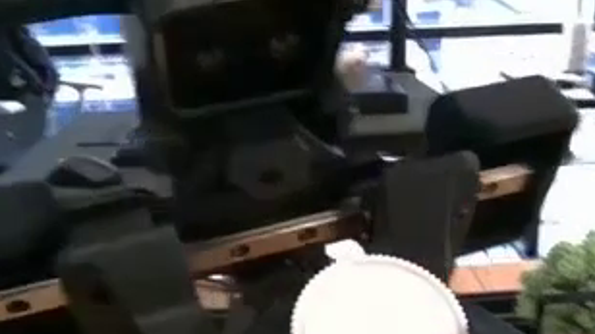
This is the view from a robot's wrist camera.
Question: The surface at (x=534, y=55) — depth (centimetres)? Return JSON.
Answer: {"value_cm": 358.6}

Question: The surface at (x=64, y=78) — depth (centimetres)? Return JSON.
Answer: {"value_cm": 289.2}

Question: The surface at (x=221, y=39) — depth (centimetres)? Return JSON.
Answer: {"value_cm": 14.4}

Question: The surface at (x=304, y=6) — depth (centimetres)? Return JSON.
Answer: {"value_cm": 15.0}

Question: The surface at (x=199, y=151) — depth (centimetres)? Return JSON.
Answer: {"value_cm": 16.2}

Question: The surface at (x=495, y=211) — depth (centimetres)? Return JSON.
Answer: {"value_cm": 18.7}

